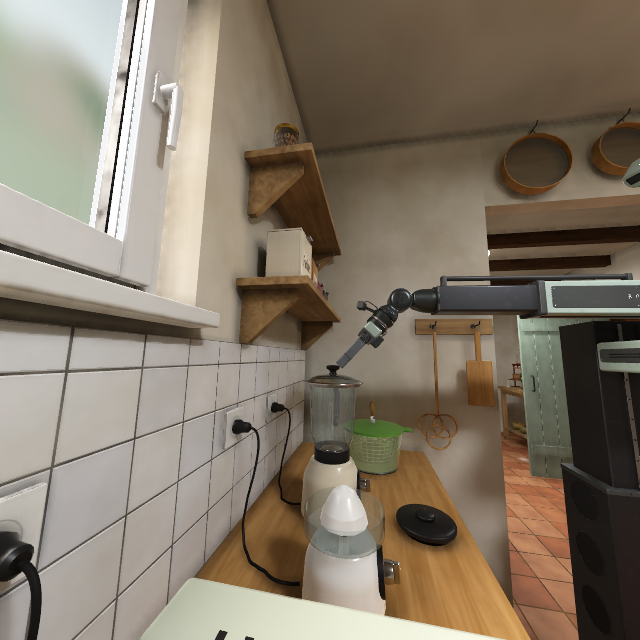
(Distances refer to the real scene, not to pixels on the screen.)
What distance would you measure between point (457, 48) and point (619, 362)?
1.29 m

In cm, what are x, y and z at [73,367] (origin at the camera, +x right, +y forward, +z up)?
(-29.1, 30.8, -5.6)

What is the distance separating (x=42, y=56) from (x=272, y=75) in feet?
2.65

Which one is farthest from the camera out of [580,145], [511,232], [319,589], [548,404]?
[548,404]

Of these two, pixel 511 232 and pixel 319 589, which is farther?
pixel 511 232

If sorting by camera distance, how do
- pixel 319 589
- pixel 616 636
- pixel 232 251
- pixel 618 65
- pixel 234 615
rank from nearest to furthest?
pixel 234 615 < pixel 319 589 < pixel 232 251 < pixel 616 636 < pixel 618 65

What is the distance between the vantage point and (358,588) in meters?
0.41

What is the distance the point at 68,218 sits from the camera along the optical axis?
0.35 meters

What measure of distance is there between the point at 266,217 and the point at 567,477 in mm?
1431

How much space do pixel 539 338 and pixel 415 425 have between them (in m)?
2.84

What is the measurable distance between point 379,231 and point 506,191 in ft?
2.21

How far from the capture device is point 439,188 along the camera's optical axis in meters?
1.44

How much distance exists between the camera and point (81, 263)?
36.4cm

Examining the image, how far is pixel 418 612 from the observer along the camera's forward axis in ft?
1.50

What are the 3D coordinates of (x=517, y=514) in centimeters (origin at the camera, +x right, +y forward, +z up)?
(168.1, 222.3, -165.5)

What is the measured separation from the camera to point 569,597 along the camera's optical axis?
1.45 m

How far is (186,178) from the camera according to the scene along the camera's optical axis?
1.912ft

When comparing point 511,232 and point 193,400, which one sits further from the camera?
point 511,232

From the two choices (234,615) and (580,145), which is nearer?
(234,615)

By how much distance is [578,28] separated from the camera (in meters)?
0.98

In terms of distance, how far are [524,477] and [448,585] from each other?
3400 millimetres

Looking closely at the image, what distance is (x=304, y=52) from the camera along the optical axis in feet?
3.52

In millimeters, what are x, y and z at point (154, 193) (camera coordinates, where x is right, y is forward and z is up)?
(-309, 487, 236)
